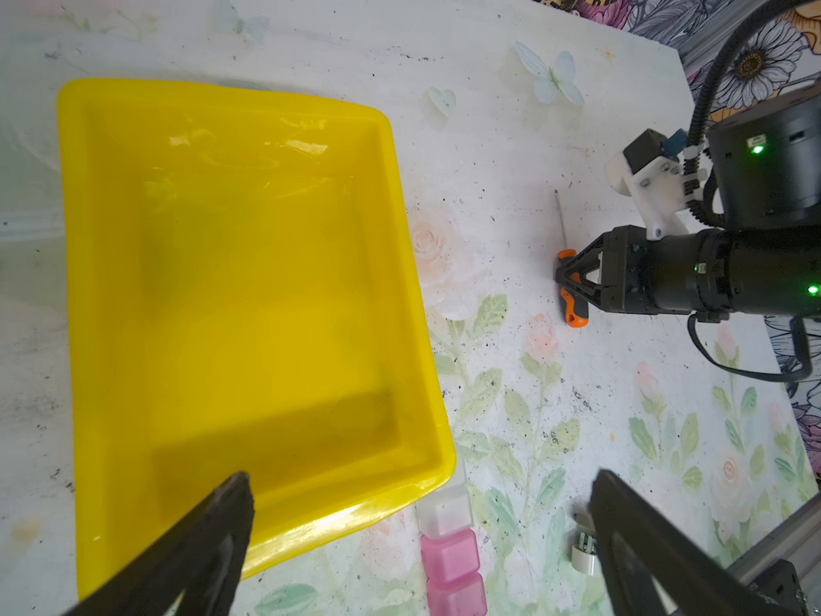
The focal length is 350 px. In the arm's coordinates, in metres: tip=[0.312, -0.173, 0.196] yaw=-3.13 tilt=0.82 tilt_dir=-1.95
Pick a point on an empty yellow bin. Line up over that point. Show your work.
Empty yellow bin: pixel (241, 267)
Going straight down, the gripper lands at: (328, 439)
Gap right in the picture ≈ -0.070 m
Gap up in the picture ≈ 0.114 m
Picture right, in the arm's axes = (cos(yaw), sin(yaw)) = (cos(-3.13), sin(-3.13)) = (-1.000, -0.012)
Picture up, in the arm's axes = (-sin(yaw), cos(yaw)) = (0.012, -1.000)
Move = gap right · picture right + gap up · picture up = -0.070 · (-1.000, -0.012) + 0.114 · (0.012, -1.000) = (0.071, -0.113) m
Target = tip + move = (0.312, -0.173) + (0.071, -0.113) = (0.383, -0.286) m
Length of the move = √(0.071² + (-0.113)²) = 0.133 m
Lined up before moving (within 0.02 m)? 0.133 ≥ 0.02, so no
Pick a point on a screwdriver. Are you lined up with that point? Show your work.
Screwdriver: pixel (573, 314)
Going straight down, the gripper lands at: (328, 439)
Gap right in the picture ≈ 0.241 m
Gap up in the picture ≈ 0.105 m
Picture right, in the arm's axes = (cos(yaw), sin(yaw)) = (cos(-3.13), sin(-3.13)) = (-1.000, -0.012)
Picture up, in the arm's axes = (-sin(yaw), cos(yaw)) = (0.012, -1.000)
Move = gap right · picture right + gap up · picture up = 0.241 · (-1.000, -0.012) + 0.105 · (0.012, -1.000) = (-0.240, -0.108) m
Target = tip + move = (0.312, -0.173) + (-0.240, -0.108) = (0.072, -0.281) m
Length of the move = √((-0.240)² + (-0.108)²) = 0.263 m
Lined up (within 0.02 m)? 0.263 ≥ 0.02, so no
